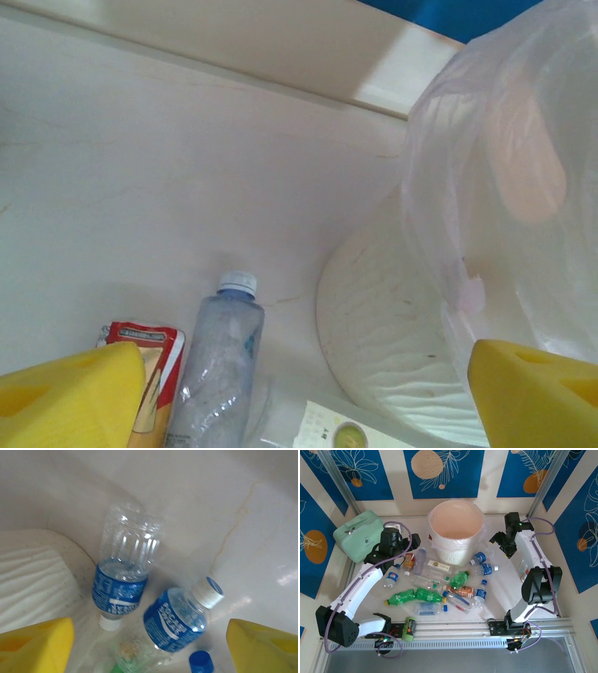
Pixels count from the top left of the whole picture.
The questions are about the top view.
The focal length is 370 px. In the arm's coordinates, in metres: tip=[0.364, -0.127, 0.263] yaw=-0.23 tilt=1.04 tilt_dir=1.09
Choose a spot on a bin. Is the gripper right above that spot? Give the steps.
Bin: pixel (373, 308)
Going straight down, the gripper lands at: (191, 411)
Gap right in the picture ~ 0.115 m
Gap up in the picture ~ 0.070 m
Picture right, in the arm's axes = (cos(yaw), sin(yaw)) = (cos(-0.23), sin(-0.23)) = (0.974, -0.228)
Picture up, in the arm's axes = (-sin(yaw), cos(yaw)) = (0.228, 0.974)
Move = gap right * picture right + gap up * picture up = 0.115 * (0.974, -0.228) + 0.070 * (0.228, 0.974) = (0.128, 0.042) m
Goal = tip + move = (0.364, -0.127) + (0.128, 0.042) = (0.492, -0.085) m
Distance to move = sqrt(0.128**2 + 0.042**2) = 0.135 m
Lined up (within 0.02 m)? 0.135 >= 0.02, so no
